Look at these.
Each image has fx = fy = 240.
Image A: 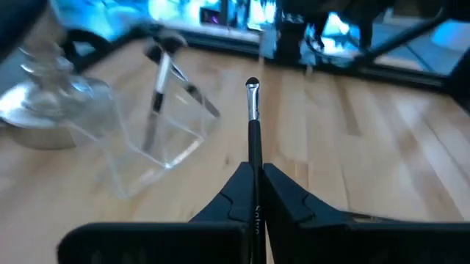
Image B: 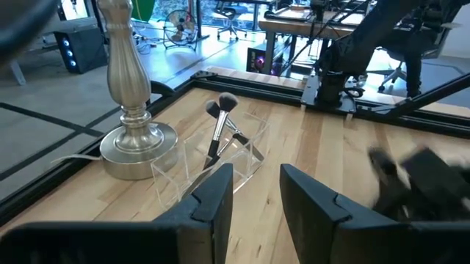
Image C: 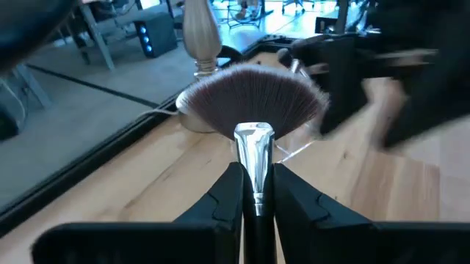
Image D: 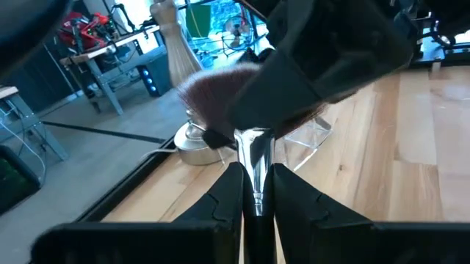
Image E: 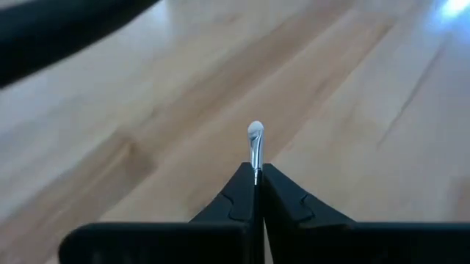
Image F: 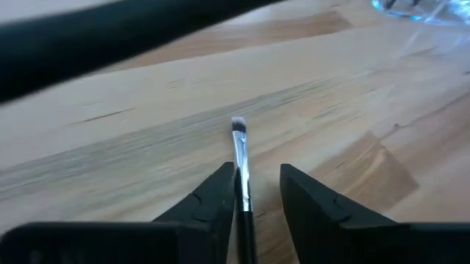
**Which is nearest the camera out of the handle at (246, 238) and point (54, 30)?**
the handle at (246, 238)

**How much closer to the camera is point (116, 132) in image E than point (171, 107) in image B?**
425 mm

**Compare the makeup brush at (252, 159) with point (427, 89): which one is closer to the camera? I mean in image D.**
the makeup brush at (252, 159)

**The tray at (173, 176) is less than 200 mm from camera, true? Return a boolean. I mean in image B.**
false

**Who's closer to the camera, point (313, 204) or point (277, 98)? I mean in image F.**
point (313, 204)

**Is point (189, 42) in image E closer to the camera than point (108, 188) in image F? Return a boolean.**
false

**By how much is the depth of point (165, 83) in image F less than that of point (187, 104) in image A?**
260 mm

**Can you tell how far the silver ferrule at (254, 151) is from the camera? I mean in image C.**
104 mm

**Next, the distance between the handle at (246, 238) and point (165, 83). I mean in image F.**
87 mm

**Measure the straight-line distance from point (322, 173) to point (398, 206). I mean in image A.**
90 mm

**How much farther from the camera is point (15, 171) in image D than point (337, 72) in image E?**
1903 mm

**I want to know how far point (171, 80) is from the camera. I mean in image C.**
2675 mm

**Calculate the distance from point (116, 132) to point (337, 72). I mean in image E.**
166 mm

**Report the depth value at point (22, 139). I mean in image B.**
1863 mm

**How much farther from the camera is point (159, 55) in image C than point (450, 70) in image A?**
2885 mm

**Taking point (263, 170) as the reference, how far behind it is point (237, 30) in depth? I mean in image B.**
4183 mm

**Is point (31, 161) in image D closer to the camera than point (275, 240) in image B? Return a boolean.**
false

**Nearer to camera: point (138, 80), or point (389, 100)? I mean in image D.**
point (389, 100)

